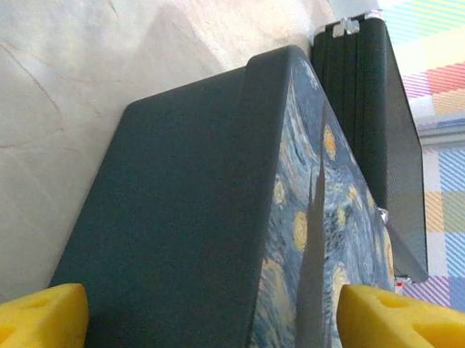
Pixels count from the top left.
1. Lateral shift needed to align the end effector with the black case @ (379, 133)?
13.4 centimeters to the right
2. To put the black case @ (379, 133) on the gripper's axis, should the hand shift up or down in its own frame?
down
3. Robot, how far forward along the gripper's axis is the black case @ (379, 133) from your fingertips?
19.7 centimeters
